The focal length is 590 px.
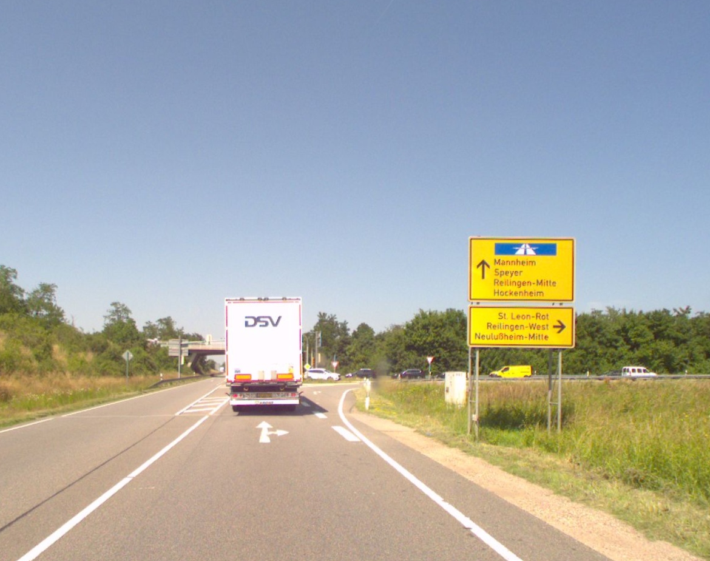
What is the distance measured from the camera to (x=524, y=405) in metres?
15.8

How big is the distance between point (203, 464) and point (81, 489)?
2.41 m

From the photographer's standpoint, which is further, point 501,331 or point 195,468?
point 501,331

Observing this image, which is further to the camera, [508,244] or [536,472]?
[508,244]

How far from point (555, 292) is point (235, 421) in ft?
30.3

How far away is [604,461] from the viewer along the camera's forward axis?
969 cm

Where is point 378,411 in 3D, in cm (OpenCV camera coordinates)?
(78, 471, 2130)

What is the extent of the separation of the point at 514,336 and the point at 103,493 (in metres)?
9.54

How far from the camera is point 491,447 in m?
11.6

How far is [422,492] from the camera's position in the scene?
23.5 feet

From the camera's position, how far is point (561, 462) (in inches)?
410

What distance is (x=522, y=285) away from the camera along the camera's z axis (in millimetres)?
13696

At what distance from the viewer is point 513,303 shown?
1393 centimetres

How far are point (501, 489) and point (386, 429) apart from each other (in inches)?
275

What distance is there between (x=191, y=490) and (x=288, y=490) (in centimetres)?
125

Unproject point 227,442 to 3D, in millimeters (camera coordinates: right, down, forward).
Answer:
(-2756, 3419, 12074)

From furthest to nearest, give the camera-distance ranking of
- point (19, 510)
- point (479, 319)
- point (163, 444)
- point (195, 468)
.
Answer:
point (479, 319), point (163, 444), point (195, 468), point (19, 510)

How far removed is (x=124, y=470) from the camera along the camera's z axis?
833cm

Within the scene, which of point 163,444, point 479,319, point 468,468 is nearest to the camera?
point 468,468

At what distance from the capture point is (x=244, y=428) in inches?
589

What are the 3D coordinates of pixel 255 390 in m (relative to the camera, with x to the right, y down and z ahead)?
(-3.68, 3.94, 20.80)

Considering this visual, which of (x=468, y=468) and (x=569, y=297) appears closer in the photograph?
(x=468, y=468)

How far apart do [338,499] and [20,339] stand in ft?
133
